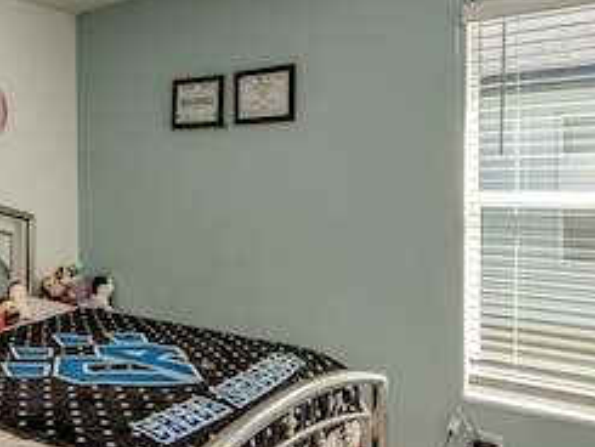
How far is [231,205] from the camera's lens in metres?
3.38

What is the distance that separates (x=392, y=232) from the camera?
9.75 feet

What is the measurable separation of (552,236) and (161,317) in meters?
2.05

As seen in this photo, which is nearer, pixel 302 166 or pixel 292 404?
pixel 292 404

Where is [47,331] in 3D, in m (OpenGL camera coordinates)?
(-1.14, -0.49, -2.67)

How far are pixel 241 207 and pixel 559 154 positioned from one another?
144cm

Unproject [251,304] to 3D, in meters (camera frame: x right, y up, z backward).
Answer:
(-0.27, -0.43, -3.35)

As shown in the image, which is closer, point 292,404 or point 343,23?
point 292,404

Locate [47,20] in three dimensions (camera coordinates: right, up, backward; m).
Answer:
(-1.57, 1.28, -3.68)

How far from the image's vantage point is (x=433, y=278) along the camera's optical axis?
2.90 meters

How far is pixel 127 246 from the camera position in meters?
3.74

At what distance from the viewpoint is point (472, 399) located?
284 centimetres

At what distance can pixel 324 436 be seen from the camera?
208cm

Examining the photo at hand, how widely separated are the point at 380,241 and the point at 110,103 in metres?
1.89

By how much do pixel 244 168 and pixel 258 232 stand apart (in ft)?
1.13

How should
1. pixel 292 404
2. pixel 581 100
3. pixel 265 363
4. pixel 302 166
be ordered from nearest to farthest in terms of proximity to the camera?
pixel 292 404, pixel 265 363, pixel 581 100, pixel 302 166

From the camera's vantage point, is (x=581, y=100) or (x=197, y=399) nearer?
(x=197, y=399)

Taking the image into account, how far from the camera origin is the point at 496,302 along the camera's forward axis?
113 inches

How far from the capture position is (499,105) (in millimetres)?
2813

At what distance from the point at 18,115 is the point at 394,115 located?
2.15 meters

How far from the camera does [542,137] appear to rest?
2.75 m

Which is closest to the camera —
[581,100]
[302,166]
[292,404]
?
[292,404]

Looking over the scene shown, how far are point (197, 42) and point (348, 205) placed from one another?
1.26 m
